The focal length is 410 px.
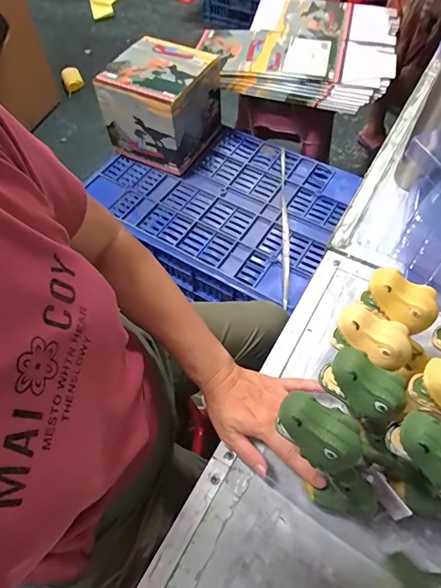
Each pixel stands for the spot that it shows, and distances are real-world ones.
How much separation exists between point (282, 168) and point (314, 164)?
0.088 m

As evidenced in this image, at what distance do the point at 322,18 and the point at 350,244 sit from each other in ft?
2.948

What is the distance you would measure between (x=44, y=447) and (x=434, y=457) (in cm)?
28.7

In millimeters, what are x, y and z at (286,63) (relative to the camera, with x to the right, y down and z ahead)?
(177, -620, 1091)

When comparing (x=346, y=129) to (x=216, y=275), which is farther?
(x=346, y=129)

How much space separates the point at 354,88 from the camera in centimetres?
102.5

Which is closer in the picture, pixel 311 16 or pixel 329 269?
pixel 329 269

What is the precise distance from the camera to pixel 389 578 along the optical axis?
41.2cm

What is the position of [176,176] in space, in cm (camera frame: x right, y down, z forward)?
(-11.4, -30.7, 105.2)

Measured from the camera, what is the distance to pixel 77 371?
30.8cm

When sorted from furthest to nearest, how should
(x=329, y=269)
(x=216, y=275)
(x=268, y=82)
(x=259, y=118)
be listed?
(x=259, y=118), (x=268, y=82), (x=216, y=275), (x=329, y=269)

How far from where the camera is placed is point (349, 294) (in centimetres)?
61.2

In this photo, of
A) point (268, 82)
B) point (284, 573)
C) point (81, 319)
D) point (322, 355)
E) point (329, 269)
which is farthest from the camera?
point (268, 82)

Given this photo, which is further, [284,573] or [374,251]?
[374,251]

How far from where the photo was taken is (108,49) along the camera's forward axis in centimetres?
211.0

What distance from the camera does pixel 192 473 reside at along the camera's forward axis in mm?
568

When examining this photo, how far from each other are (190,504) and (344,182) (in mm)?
862

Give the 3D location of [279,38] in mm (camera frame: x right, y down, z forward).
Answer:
(167, -719, 1138)

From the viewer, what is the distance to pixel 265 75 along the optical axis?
3.451 feet

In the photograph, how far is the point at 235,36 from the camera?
1.145 m

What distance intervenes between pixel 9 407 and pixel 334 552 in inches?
14.53

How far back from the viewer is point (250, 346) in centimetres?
72.1

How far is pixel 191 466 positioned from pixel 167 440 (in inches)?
2.84
